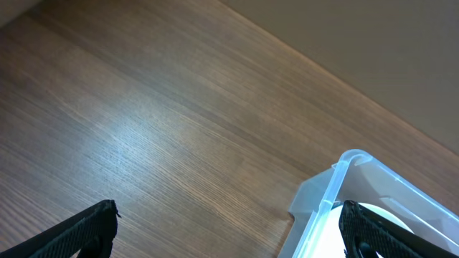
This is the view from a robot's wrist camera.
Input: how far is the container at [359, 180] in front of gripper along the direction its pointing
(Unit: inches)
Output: Around 7.7 inches.
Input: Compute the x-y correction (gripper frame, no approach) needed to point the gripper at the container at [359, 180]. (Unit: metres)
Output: Right: 0.185 metres / down: 0.138 metres.
